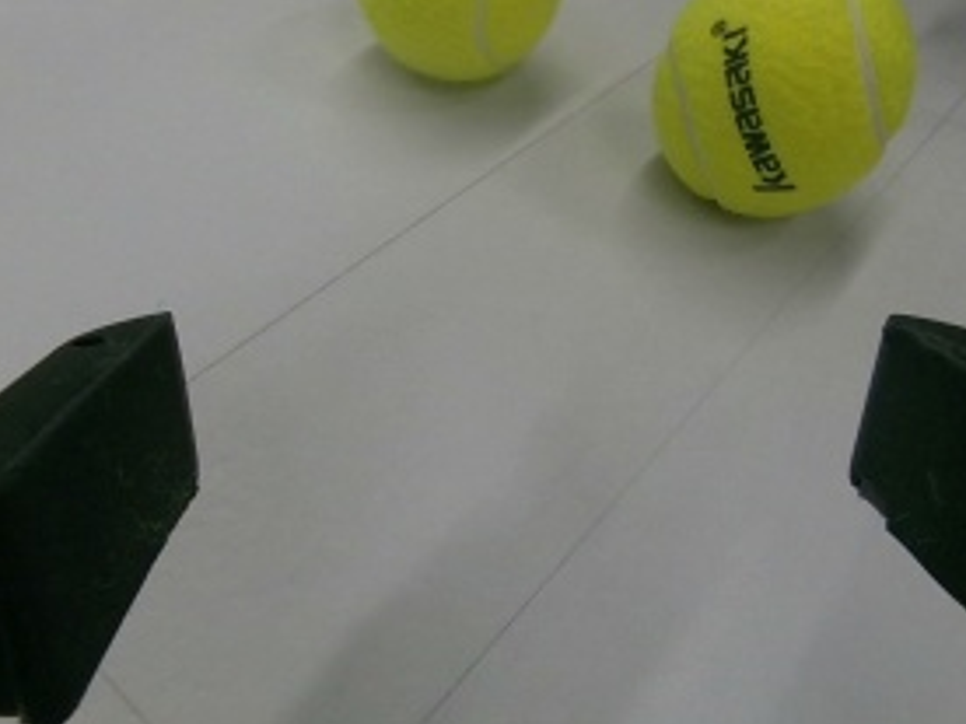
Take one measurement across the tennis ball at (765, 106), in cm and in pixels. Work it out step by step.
Physical span: about 6.3 cm
Opposite edges: (652, 106), (908, 106)
Span in pixels = 908 - 652 = 256 px
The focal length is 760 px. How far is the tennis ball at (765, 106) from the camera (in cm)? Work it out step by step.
Distance from the camera = focal length * physical span / span in pixels = 760 * 6.3 / 256 = 18.7 cm
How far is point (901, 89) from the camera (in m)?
0.186
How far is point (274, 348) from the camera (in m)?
0.185
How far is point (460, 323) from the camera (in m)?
0.195
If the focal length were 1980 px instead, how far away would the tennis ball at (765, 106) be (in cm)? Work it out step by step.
Distance from the camera = focal length * physical span / span in pixels = 1980 * 6.3 / 256 = 48.7 cm
